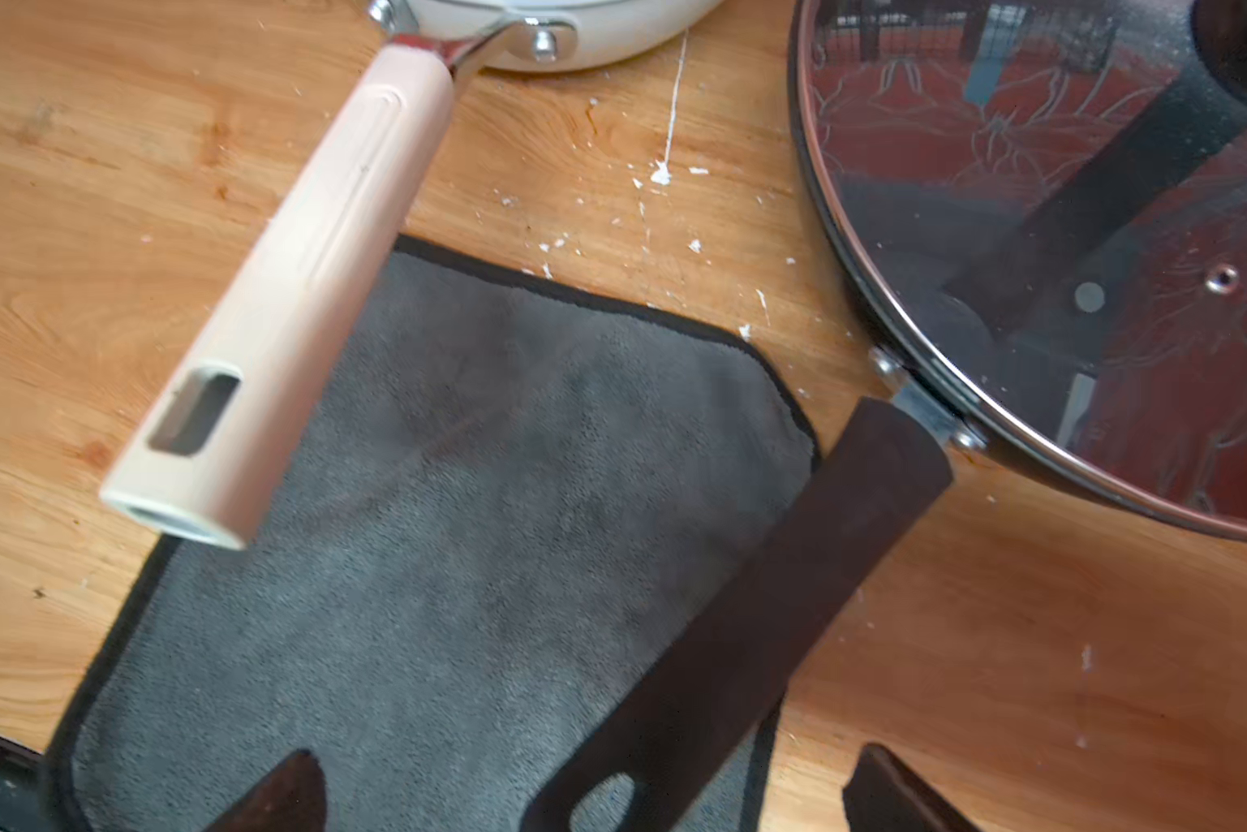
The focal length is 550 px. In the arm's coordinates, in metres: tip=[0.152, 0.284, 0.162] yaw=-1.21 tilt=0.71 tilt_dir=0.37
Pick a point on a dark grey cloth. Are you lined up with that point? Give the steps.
Dark grey cloth: at (551, 460)
Spot straight below the gripper: (596, 680)
Gap right in the image ≈ -0.023 m
Gap up in the image ≈ 0.094 m
Image right, in the arm's axes = (cos(yaw), sin(yaw)) = (cos(-1.21), sin(-1.21)) = (0.353, -0.936)
Image up, in the arm's axes = (-sin(yaw), cos(yaw)) = (0.936, 0.353)
Move = gap right · image right + gap up · image up = -0.023 · (0.353, -0.936) + 0.094 · (0.936, 0.353) = (0.080, 0.055) m
Goal = tip + move = (0.152, 0.284) + (0.080, 0.055) = (0.232, 0.339) m
Length of the move = √(0.080² + 0.055²) = 0.097 m
Lined up (within 0.02 m)? 0.097 ≥ 0.02, so no
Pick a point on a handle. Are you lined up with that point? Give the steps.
Handle: at (194, 476)
Spot straight below the gripper: (596, 680)
Gap right in the image ≈ -0.096 m
Gap up in the image ≈ 0.054 m
Image right, in the arm's axes = (cos(yaw), sin(yaw)) = (cos(-1.21), sin(-1.21)) = (0.353, -0.936)
Image up, in the arm's axes = (-sin(yaw), cos(yaw)) = (0.936, 0.353)
Move = gap right · image right + gap up · image up = -0.096 · (0.353, -0.936) + 0.054 · (0.936, 0.353) = (0.017, 0.109) m
Goal = tip + move = (0.152, 0.284) + (0.017, 0.109) = (0.169, 0.393) m
Length of the move = √(0.017² + 0.109²) = 0.110 m
Lined up (within 0.02 m)? 0.110 ≥ 0.02, so no
